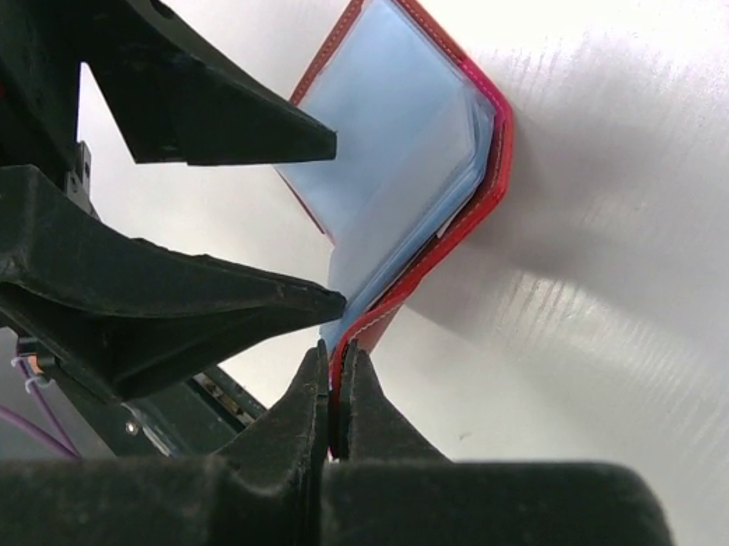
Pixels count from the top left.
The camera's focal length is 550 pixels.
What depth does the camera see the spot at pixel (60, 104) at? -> 15.0 centimetres
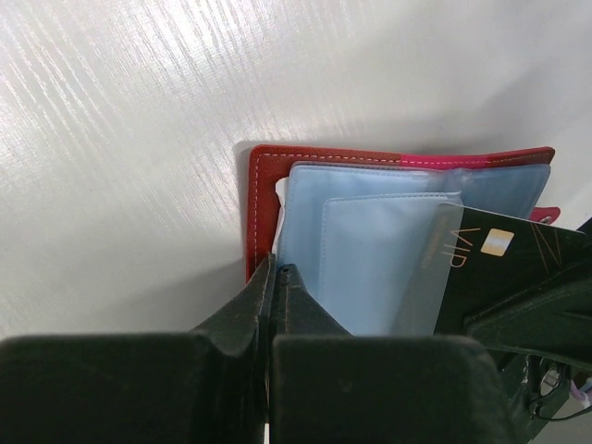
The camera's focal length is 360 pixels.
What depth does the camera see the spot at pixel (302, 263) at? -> 14.9 centimetres
